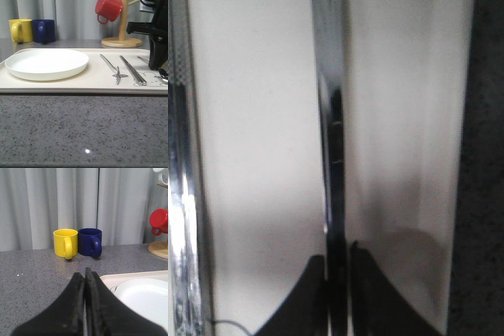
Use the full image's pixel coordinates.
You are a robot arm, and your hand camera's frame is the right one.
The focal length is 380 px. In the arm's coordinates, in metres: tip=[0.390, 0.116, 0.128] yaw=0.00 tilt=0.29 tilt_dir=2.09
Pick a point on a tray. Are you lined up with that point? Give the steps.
Tray: at (266, 155)
Where the gripper would land: (342, 281)
Offset right in the image ~ -0.025 m
Offset up in the image ~ 0.039 m
Image right, in the arm's axes = (cos(yaw), sin(yaw)) = (cos(0.00), sin(0.00)) = (1.000, 0.000)
Image up, in the arm's axes = (-sin(yaw), cos(yaw)) = (0.000, 1.000)
Move = offset right * image right + offset up * image up = -0.025 * (1.000, 0.000) + 0.039 * (0.000, 1.000) = (-0.025, 0.039) m
Target = tip + move = (0.390, 0.116) + (-0.025, 0.039) = (0.365, 0.155) m
Distance to move = sqrt((-0.025)**2 + 0.039**2) = 0.046 m
Lined up (within 0.02 m)? 0.046 >= 0.02, so no
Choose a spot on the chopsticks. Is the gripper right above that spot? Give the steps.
Chopsticks: at (181, 171)
Where the gripper would land: (342, 281)
Offset right in the image ~ -0.054 m
Offset up in the image ~ 0.034 m
Image right, in the arm's axes = (cos(yaw), sin(yaw)) = (cos(0.00), sin(0.00)) = (1.000, 0.000)
Image up, in the arm's axes = (-sin(yaw), cos(yaw)) = (0.000, 1.000)
Move = offset right * image right + offset up * image up = -0.054 * (1.000, 0.000) + 0.034 * (0.000, 1.000) = (-0.054, 0.034) m
Target = tip + move = (0.390, 0.116) + (-0.054, 0.034) = (0.336, 0.150) m
Distance to move = sqrt((-0.054)**2 + 0.034**2) = 0.064 m
Lined up (within 0.02 m)? 0.064 >= 0.02, so no
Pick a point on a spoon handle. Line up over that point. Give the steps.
Spoon handle: at (329, 77)
Where the gripper would land: (342, 281)
Offset right in the image ~ -0.003 m
Offset up in the image ~ 0.062 m
Image right, in the arm's axes = (cos(yaw), sin(yaw)) = (cos(0.00), sin(0.00)) = (1.000, 0.000)
Image up, in the arm's axes = (-sin(yaw), cos(yaw)) = (0.000, 1.000)
Move = offset right * image right + offset up * image up = -0.003 * (1.000, 0.000) + 0.062 * (0.000, 1.000) = (-0.003, 0.062) m
Target = tip + move = (0.390, 0.116) + (-0.003, 0.062) = (0.387, 0.178) m
Distance to move = sqrt((-0.003)**2 + 0.062**2) = 0.062 m
Lined up already (within 0.02 m)? 0.062 >= 0.02, so no
